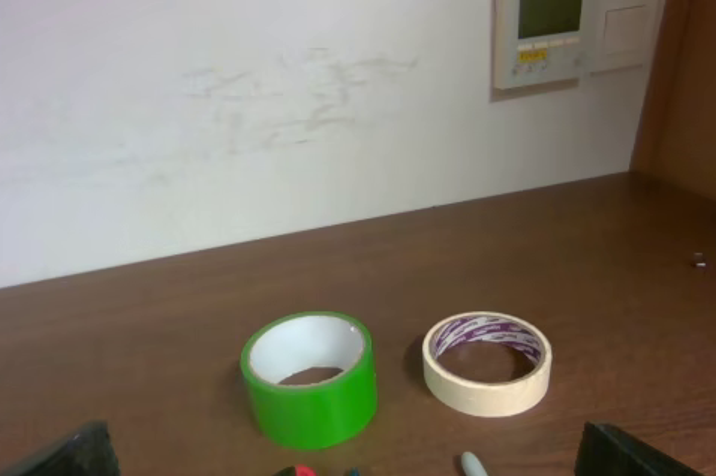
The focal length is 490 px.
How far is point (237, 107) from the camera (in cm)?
55.2
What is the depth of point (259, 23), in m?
0.518
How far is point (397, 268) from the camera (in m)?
0.521
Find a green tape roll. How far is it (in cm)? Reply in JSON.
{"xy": [313, 413], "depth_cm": 30.4}
